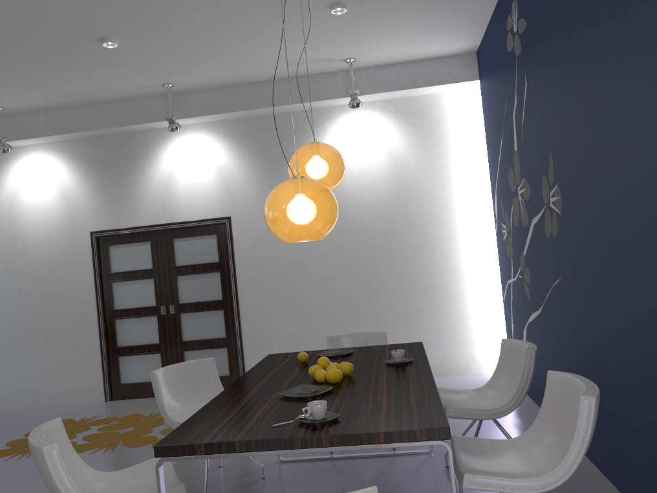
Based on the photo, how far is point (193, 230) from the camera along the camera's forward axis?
6.85 meters

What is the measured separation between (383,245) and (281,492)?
3465mm

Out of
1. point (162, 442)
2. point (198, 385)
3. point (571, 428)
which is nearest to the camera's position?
point (162, 442)

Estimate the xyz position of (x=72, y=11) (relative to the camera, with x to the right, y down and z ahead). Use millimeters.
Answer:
(-1944, -1786, 4356)

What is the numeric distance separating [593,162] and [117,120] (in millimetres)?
5366

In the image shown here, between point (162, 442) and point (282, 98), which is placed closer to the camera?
point (162, 442)

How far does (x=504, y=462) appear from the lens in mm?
2542

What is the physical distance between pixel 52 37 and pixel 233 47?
1536 millimetres

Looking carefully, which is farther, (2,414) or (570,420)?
(2,414)

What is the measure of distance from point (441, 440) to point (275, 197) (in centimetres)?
127

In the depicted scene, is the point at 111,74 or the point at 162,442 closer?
the point at 162,442

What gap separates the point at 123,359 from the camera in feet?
22.8

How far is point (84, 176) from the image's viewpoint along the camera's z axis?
6.99 m

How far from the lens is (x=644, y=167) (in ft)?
8.06

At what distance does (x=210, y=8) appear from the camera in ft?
14.9

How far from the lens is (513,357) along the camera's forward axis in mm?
3640

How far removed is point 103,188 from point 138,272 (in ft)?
3.62

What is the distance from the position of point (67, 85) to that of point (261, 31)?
229 centimetres

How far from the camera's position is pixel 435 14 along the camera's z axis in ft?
16.7

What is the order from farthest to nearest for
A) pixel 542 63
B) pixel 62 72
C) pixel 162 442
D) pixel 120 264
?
1. pixel 120 264
2. pixel 62 72
3. pixel 542 63
4. pixel 162 442

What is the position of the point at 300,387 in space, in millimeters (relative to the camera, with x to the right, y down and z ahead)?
(-143, 717, 2924)

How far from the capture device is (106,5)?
14.2 feet

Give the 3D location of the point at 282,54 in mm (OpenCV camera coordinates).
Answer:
(-458, -1899, 5677)
